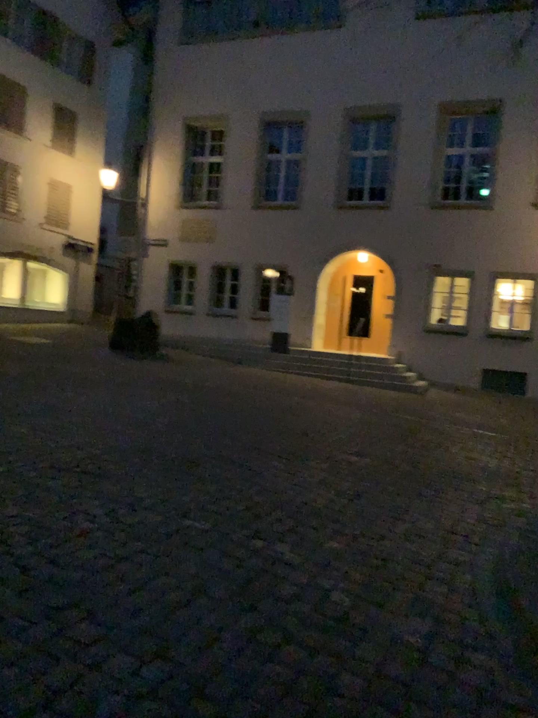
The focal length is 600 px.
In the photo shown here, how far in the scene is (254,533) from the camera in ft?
11.8

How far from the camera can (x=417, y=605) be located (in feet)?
9.30

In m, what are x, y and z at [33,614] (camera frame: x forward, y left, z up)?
(2.40, 0.94, -1.06)

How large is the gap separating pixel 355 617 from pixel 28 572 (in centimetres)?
151

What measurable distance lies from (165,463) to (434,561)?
232 centimetres

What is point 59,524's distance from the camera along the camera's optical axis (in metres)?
3.35

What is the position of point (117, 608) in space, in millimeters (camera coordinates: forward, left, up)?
(2508, 633, -1084)

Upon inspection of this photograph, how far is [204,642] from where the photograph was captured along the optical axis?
7.61 feet

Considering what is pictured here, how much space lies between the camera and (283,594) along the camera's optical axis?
282 centimetres

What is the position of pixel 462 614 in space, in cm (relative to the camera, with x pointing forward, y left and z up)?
(278, -91, -123)

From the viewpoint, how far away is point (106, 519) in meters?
3.52

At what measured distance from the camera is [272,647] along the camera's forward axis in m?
2.35

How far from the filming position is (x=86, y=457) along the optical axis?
4.74 metres

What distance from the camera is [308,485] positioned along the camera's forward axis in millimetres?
4762

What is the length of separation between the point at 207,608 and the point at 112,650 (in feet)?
1.65
